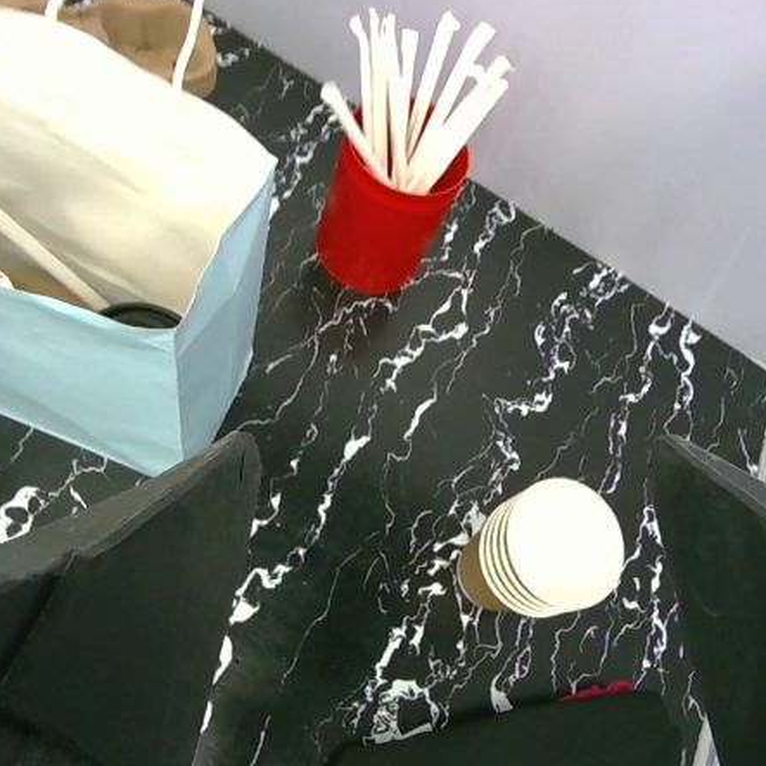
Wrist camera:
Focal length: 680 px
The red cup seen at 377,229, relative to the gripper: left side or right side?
Left.
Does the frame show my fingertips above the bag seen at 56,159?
No.
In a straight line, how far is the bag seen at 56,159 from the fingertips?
40.2 cm.
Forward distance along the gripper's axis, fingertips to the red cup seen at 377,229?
37.1 cm.
